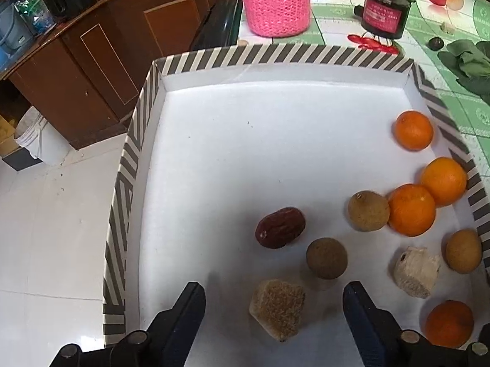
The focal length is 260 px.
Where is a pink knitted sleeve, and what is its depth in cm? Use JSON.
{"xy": [276, 1], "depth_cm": 19.2}
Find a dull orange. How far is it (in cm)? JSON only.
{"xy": [450, 323], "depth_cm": 10.5}
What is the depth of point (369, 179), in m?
0.16
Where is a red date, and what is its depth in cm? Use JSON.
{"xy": [280, 227], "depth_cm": 13.5}
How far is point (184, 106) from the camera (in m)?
0.18
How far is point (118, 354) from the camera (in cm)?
6.1
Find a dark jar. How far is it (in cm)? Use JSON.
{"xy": [384, 13], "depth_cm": 20.8}
